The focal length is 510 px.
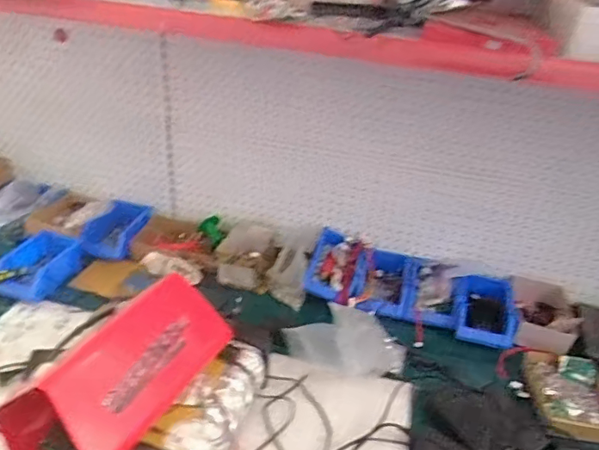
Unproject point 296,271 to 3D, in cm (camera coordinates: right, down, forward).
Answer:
(-0.7, 10.7, 118.6)

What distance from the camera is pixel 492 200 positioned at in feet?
3.88

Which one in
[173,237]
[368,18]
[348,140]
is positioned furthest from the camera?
[173,237]

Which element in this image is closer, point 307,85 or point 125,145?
point 307,85

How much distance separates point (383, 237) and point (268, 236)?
300 mm

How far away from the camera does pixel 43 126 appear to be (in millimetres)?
1296

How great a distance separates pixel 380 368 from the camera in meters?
1.04

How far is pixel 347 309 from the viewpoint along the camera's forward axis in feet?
3.68

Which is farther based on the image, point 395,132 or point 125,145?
point 125,145

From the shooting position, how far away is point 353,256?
1.27 m

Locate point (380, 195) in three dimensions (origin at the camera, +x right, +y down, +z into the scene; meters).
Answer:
(0.196, -0.070, 1.233)

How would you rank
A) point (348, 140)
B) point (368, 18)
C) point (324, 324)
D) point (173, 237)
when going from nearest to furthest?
point (368, 18), point (324, 324), point (348, 140), point (173, 237)

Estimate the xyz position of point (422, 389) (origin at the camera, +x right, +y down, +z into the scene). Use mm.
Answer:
(243, 325, 1021)

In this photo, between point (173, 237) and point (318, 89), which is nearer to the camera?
point (318, 89)

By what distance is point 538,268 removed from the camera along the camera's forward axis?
1246 mm

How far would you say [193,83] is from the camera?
1.17 meters

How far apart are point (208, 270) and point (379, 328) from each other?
0.43 metres

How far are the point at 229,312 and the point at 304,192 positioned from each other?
13.53 inches

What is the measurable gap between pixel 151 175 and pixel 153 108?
7.39 inches

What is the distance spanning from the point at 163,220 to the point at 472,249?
2.573ft

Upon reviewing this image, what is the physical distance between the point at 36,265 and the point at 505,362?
1057 mm

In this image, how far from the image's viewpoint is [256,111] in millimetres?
1190

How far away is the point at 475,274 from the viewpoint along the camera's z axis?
1.25 meters
